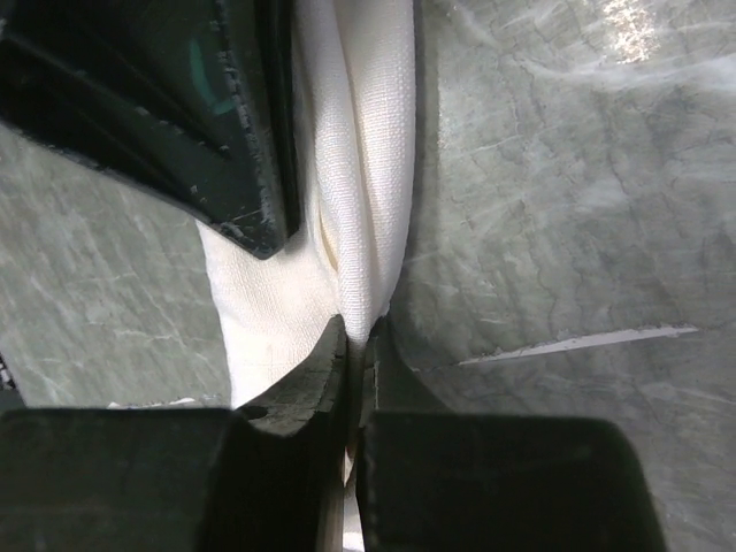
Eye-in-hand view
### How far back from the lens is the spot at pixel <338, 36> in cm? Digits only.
12.0

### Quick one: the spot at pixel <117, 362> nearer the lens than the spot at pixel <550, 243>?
No.

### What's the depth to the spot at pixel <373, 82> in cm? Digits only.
12.0

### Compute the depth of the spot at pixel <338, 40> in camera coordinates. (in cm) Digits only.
12.0

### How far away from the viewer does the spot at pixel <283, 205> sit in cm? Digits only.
12.9

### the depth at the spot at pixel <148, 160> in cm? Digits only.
11.4

